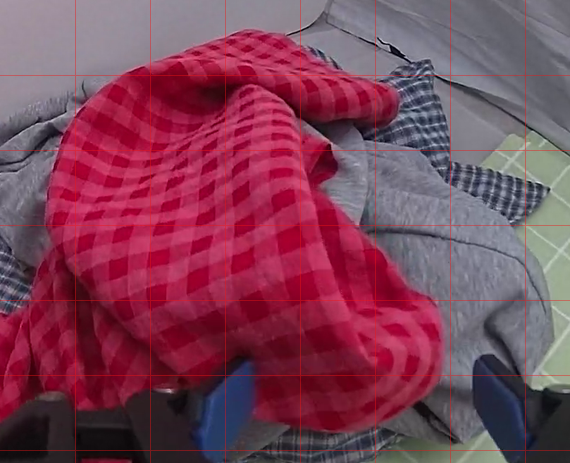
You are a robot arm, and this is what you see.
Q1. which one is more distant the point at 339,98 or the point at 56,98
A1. For the point at 339,98 versus the point at 56,98, the deeper object is the point at 56,98.

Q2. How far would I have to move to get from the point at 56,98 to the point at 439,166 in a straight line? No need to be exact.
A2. The point at 439,166 lies at a distance from the point at 56,98 of about 0.31 m.

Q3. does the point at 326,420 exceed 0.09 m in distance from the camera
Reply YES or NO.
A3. YES.

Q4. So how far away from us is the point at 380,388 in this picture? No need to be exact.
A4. The photo places the point at 380,388 at a depth of 0.14 m.

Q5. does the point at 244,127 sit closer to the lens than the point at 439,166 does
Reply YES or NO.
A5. YES.

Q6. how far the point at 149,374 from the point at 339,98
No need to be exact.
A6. The actual distance between the point at 149,374 and the point at 339,98 is close to 0.17 m.

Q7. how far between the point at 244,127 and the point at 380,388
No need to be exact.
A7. Between the point at 244,127 and the point at 380,388, the distance is 0.12 m.

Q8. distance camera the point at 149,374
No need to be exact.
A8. The point at 149,374 has a depth from the camera of 0.18 m.

